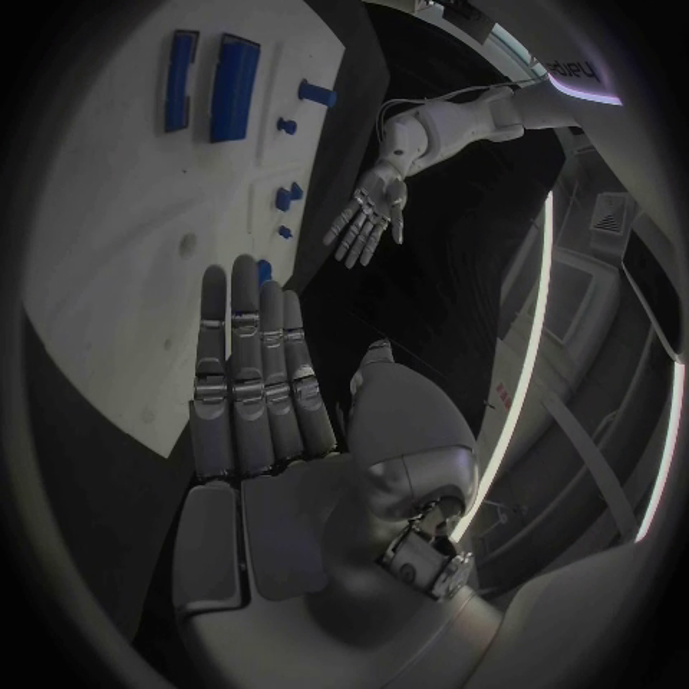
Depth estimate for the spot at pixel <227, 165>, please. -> Estimated at 138 mm.
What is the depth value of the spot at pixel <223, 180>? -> About 143 mm from the camera.
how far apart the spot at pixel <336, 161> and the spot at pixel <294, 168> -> About 214 mm apart.
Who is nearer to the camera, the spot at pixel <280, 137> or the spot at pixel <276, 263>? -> I'd say the spot at pixel <280, 137>.
